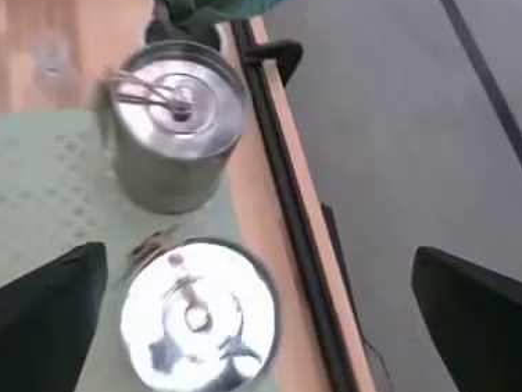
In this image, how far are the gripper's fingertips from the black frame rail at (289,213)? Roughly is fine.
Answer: About 0.39 m straight-line.
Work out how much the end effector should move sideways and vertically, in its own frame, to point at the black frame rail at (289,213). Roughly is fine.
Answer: You'd move 0.06 m right and 0.14 m down.
